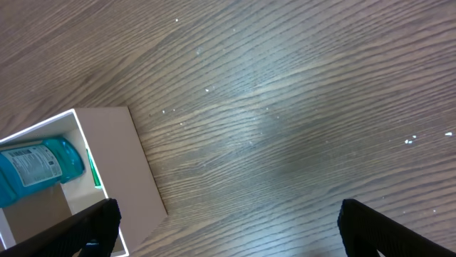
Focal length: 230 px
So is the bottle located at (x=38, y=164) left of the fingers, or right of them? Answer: Left.
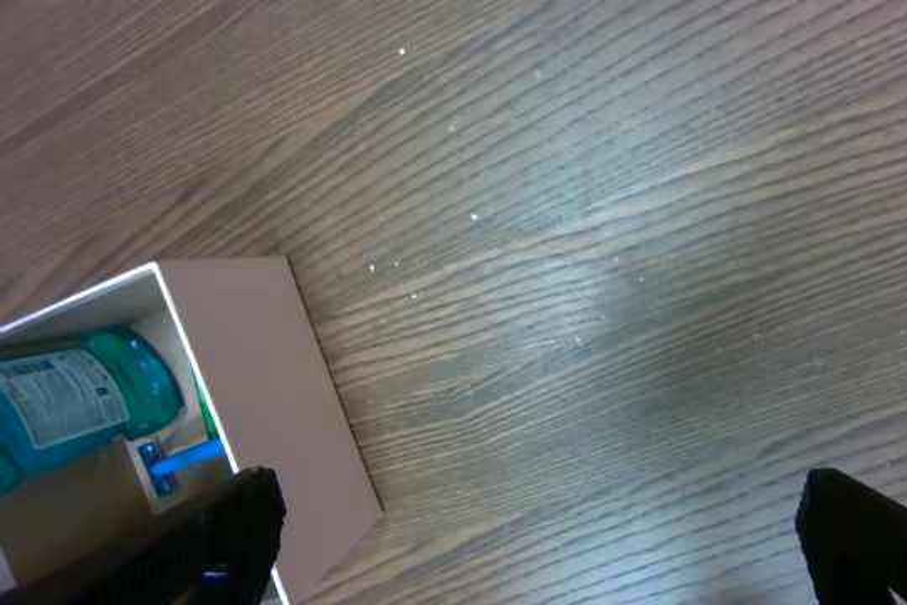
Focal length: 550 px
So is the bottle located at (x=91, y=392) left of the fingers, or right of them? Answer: Left.
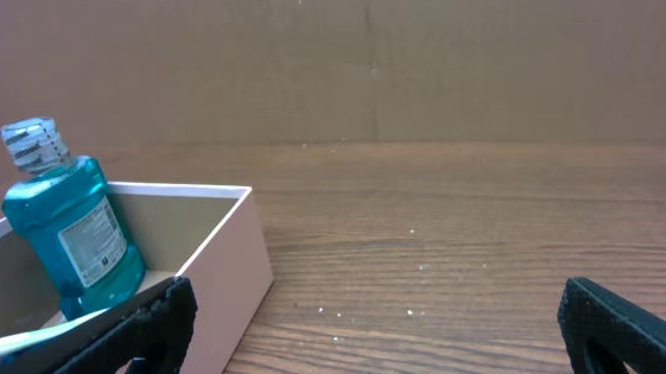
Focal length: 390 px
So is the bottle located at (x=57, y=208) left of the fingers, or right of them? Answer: Left.
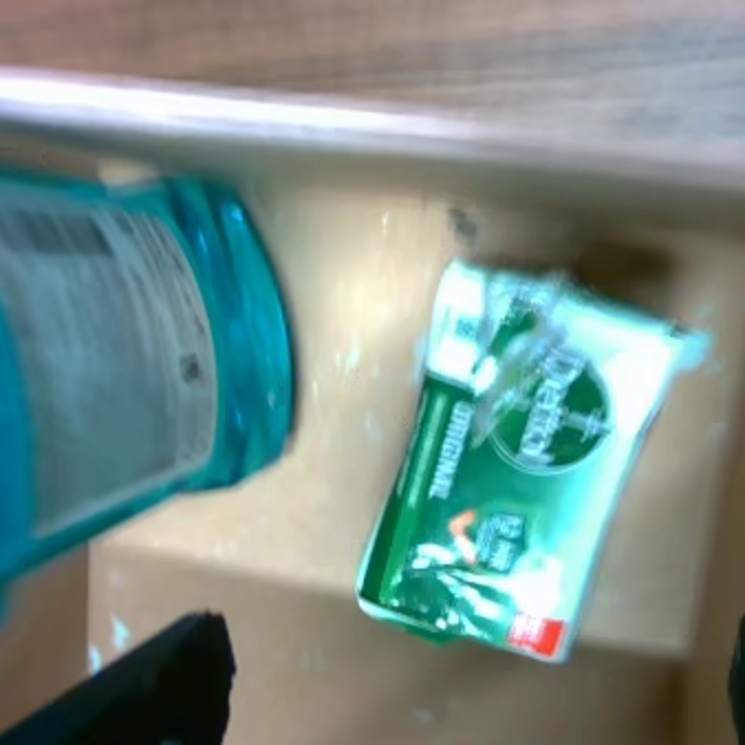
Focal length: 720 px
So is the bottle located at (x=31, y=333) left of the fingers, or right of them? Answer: Left.
